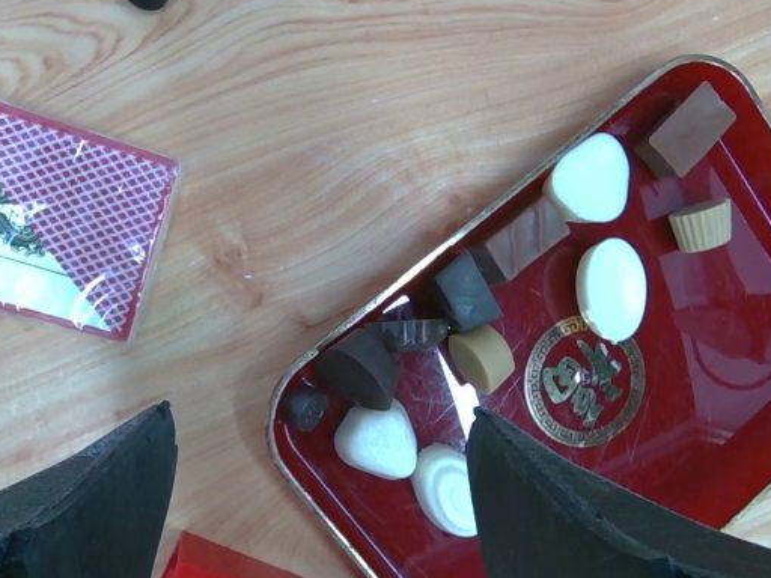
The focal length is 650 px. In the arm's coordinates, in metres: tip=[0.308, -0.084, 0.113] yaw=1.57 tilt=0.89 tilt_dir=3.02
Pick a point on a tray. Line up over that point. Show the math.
Tray: pixel (761, 384)
Spot straight below the gripper: (286, 391)
Offset right in the image ≈ 0.214 m
Offset up in the image ≈ 0.001 m
Image right, in the arm's axes = (cos(yaw), sin(yaw)) = (cos(1.57), sin(1.57)) = (0.001, 1.000)
Image up, in the arm's axes = (-sin(yaw), cos(yaw)) = (-1.000, 0.001)
Move = offset right * image right + offset up * image up = 0.214 * (0.001, 1.000) + 0.001 * (-1.000, 0.001) = (-0.001, 0.214) m
Target = tip + move = (0.308, -0.084) + (-0.001, 0.214) = (0.307, 0.130) m
Length of the move = sqrt((-0.001)^2 + 0.214^2) = 0.214 m
Lined up already (within 0.02 m)? 0.214 >= 0.02, so no
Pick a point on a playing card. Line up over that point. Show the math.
Playing card: pixel (11, 203)
Spot straight below the gripper: (286, 391)
Offset right in the image ≈ -0.092 m
Offset up in the image ≈ 0.061 m
Image right, in the arm's axes = (cos(yaw), sin(yaw)) = (cos(1.57), sin(1.57)) = (0.001, 1.000)
Image up, in the arm's axes = (-sin(yaw), cos(yaw)) = (-1.000, 0.001)
Move = offset right * image right + offset up * image up = -0.092 * (0.001, 1.000) + 0.061 * (-1.000, 0.001) = (-0.061, -0.092) m
Target = tip + move = (0.308, -0.084) + (-0.061, -0.092) = (0.247, -0.176) m
Length of the move = sqrt((-0.061)^2 + (-0.092)^2) = 0.110 m
Lined up already (within 0.02 m)? 0.110 >= 0.02, so no
